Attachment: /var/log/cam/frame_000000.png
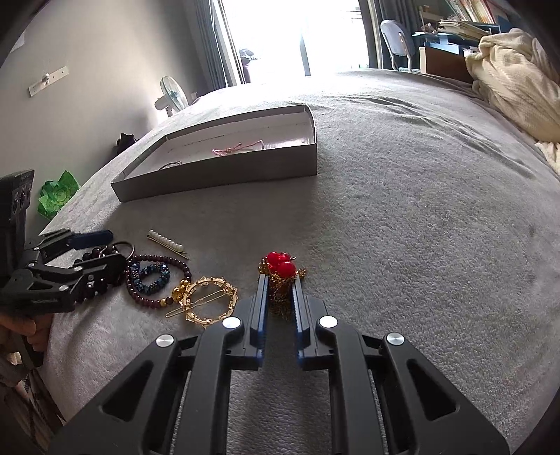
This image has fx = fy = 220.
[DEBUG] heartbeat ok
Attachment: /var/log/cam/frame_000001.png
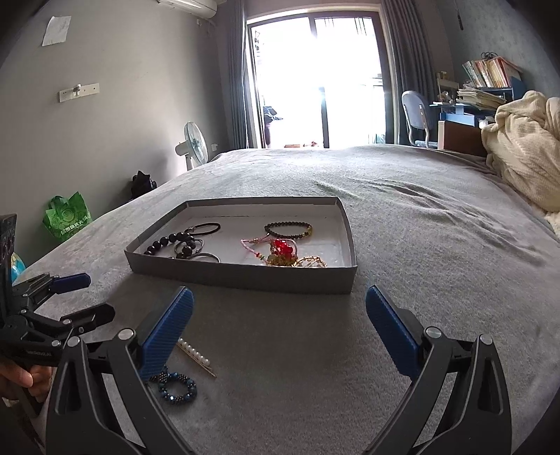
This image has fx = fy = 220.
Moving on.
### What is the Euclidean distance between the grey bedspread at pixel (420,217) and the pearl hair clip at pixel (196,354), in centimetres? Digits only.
39.0

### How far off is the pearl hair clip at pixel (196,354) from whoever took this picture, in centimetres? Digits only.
14.9

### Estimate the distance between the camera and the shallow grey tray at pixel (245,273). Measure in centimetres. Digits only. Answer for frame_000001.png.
21.1

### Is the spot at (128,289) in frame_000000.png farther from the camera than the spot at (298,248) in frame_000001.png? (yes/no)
no

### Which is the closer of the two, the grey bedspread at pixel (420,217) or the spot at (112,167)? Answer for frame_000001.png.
grey bedspread at pixel (420,217)

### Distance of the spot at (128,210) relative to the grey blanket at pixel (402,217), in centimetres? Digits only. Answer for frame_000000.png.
31.8

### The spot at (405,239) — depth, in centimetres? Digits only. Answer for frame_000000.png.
13.9

